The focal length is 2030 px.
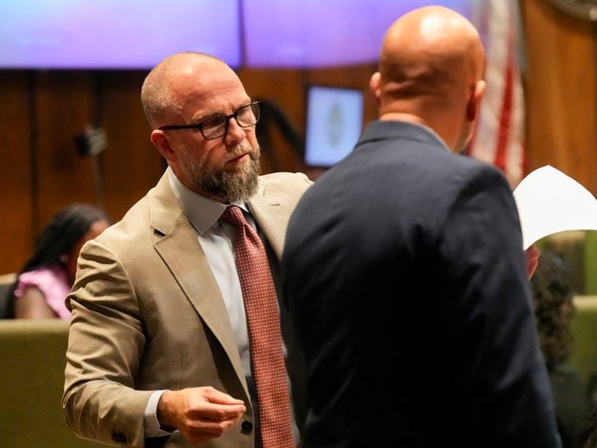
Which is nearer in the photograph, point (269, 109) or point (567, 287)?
point (567, 287)

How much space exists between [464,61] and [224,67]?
4.58ft

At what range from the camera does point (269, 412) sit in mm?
3803

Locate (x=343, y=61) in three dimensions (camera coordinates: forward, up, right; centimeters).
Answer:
(1233, 99, 28)

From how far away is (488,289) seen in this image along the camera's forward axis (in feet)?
8.34

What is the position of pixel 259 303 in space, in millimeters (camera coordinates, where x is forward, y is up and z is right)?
(3903, -153, -76)

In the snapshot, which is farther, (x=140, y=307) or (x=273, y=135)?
(x=273, y=135)

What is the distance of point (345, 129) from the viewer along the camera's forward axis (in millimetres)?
12139

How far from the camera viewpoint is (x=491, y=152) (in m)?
11.8

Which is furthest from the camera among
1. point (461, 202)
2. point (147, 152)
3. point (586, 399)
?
point (147, 152)

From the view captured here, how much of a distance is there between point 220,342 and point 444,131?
1061 millimetres

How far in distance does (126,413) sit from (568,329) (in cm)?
356

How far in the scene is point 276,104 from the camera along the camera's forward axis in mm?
12236

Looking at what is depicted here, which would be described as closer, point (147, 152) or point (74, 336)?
point (74, 336)

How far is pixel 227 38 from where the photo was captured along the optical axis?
38.7 feet

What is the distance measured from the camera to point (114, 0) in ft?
36.9

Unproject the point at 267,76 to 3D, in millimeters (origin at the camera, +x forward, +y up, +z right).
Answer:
(12291, 895, -188)

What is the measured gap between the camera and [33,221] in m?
11.8

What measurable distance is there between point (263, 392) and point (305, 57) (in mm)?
8552

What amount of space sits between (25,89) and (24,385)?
581 cm

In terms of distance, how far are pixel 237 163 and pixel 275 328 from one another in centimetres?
33

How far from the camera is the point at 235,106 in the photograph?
400 centimetres

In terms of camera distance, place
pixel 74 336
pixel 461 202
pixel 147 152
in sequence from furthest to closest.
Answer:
pixel 147 152 → pixel 74 336 → pixel 461 202
